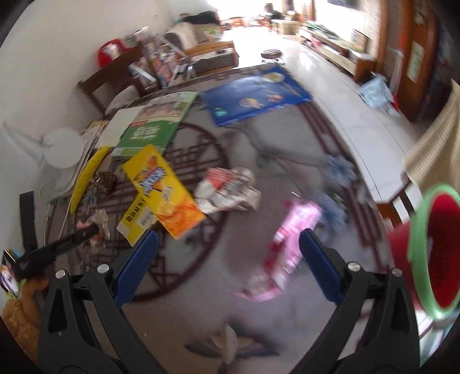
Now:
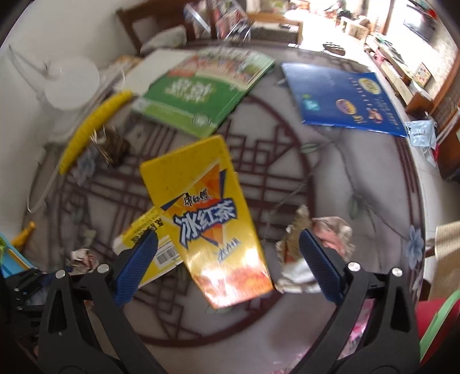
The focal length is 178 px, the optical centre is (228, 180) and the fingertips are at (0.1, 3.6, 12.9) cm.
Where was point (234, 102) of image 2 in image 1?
[173, 131]
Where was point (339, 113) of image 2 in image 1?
[242, 109]
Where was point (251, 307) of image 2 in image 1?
[205, 242]
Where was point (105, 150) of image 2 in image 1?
[102, 184]
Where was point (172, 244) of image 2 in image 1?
[149, 210]
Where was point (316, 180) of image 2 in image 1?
[228, 156]
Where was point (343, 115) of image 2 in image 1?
[246, 108]
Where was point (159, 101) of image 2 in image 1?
[128, 146]
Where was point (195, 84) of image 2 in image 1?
[148, 127]
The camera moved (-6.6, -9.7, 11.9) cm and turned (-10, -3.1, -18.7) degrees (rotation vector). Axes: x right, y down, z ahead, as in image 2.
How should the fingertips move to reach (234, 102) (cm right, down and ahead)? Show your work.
Match in image 1: (173, 131)
Lens distortion: too large to triangulate
Depth by eye ~ 25.7 cm
Right of the camera ~ 0.8 cm
Down from the camera ~ -12.1 cm
From the fingertips = (right, down, depth) - fingertips = (0.8, -12.1, 25.7) - (0.1, 3.6, 12.9) = (0.7, -15.7, 12.8) cm
If I closed now, would that point be between the fingertips? no
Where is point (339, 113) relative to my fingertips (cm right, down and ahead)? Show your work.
Match in image 1: (242, 109)
Lens distortion: too large to triangulate
Depth by eye ~ 23.2 cm
Right of the camera ~ 17.9 cm
Down from the camera ~ -10.8 cm
From the fingertips = (right, down, depth) - fingertips = (17.9, -10.8, 23.2) - (0.1, 3.6, 12.9) = (17.8, -14.4, 10.3) cm
If I closed now, would that point be between the fingertips? no
